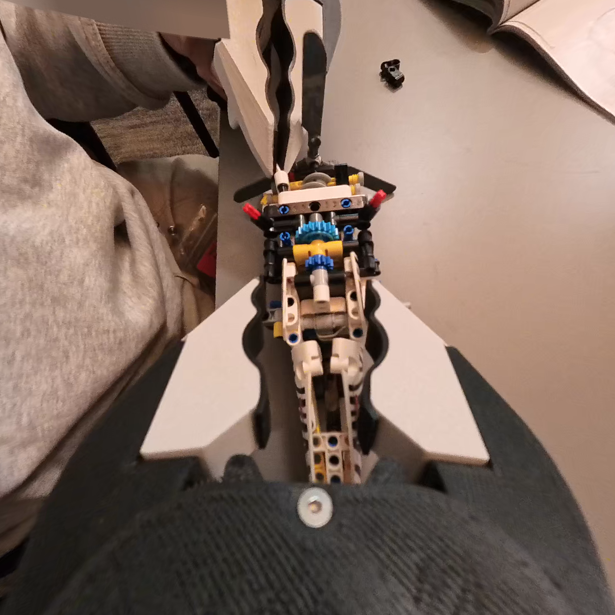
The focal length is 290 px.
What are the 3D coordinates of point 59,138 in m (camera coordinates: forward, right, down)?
(0.226, -0.186, -0.127)

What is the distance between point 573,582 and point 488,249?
0.621 ft

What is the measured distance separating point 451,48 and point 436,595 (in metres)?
0.354

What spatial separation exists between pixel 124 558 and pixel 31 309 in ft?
0.674

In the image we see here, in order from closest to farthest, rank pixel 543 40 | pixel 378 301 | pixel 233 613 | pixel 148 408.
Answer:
1. pixel 233 613
2. pixel 148 408
3. pixel 378 301
4. pixel 543 40

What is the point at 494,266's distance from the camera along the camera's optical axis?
18.9cm

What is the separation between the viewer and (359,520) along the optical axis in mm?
48

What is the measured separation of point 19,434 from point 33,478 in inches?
2.04

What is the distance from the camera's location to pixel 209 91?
0.251 metres

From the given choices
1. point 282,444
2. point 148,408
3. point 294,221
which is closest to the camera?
point 148,408

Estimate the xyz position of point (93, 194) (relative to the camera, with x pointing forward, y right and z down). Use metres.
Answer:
(0.231, -0.165, -0.088)

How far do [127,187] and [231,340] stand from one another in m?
0.256

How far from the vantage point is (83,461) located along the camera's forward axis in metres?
0.062

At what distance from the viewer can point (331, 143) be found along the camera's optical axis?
0.769 feet

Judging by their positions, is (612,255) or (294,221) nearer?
(294,221)

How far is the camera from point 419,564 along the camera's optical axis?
0.043 m

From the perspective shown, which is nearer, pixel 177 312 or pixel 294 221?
pixel 294 221

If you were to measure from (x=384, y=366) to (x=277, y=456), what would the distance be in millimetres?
121

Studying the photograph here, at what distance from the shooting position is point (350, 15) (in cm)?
27.5

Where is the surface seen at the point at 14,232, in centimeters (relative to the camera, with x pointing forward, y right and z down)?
(19.0, -18.4, -4.7)

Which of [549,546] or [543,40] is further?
[543,40]

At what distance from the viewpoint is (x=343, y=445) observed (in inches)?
5.28

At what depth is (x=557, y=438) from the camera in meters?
0.157
